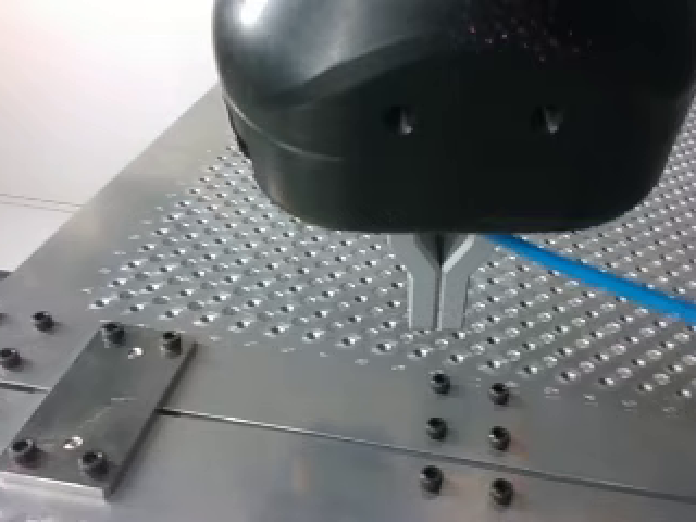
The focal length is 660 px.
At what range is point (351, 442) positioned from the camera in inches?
11.95

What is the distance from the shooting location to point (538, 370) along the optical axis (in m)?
0.35

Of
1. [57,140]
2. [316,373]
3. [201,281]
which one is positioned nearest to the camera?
[316,373]

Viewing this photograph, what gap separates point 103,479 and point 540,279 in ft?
0.92

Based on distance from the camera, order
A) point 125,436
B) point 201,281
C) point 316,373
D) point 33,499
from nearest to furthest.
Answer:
point 33,499
point 125,436
point 316,373
point 201,281

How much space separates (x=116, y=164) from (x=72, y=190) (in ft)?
0.52

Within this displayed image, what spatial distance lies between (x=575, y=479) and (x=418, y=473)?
0.07 meters

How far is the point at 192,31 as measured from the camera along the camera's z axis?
1433 mm

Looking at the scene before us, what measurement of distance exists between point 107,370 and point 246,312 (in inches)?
3.19

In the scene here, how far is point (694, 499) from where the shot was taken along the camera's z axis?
283mm

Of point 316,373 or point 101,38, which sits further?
point 101,38

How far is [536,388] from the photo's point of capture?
33.8 cm

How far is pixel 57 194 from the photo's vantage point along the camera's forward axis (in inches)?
68.62

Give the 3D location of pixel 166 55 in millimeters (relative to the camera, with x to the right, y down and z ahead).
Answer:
(-391, -443, 1475)

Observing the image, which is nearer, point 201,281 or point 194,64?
point 201,281

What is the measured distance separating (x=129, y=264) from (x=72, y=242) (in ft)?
0.15

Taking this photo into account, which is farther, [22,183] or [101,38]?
[22,183]

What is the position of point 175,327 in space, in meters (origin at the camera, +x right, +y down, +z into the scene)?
(-0.094, 0.036, 0.366)

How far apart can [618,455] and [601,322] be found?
0.342ft

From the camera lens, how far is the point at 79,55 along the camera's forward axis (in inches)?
59.60

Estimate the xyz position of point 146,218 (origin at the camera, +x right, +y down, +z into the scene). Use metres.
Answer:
(-0.136, -0.029, 0.460)

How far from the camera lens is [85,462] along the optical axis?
283mm

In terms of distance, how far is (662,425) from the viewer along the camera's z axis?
0.32m
